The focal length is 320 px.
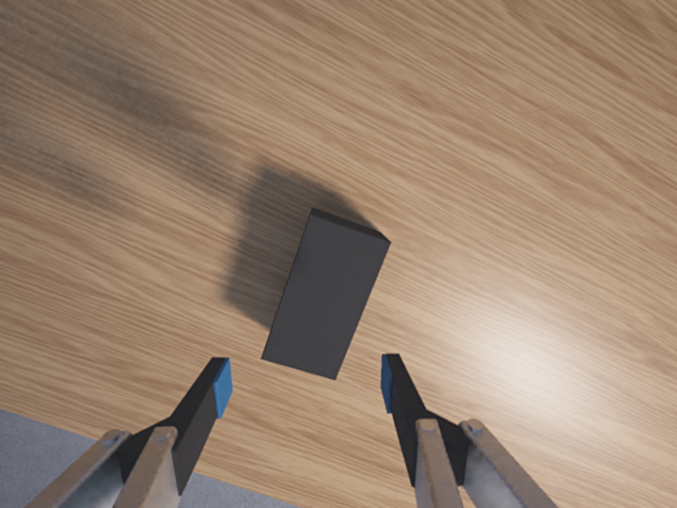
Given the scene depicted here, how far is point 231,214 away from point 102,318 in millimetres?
123

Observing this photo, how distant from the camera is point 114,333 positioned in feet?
0.757

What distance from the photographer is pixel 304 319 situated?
0.194 metres

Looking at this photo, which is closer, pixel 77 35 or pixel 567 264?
pixel 77 35

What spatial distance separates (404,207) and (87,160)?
20.8 cm

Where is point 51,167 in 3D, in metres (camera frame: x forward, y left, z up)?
(0.202, 0.183, 0.055)

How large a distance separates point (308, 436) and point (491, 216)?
22.4 cm

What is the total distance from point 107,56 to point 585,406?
43.0 cm

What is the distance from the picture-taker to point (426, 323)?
0.240m

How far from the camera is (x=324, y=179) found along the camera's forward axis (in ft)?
0.693

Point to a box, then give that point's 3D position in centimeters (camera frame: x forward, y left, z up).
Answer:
(325, 294), at (19.1, 0.8, -2.5)

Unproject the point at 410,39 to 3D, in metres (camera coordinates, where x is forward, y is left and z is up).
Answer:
(0.194, -0.044, 0.131)

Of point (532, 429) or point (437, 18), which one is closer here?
point (437, 18)

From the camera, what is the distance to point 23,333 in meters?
0.228

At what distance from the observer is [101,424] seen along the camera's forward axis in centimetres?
24.9

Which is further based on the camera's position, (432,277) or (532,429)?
(532,429)

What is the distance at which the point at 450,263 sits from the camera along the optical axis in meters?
0.230

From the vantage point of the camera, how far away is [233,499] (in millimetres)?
1447
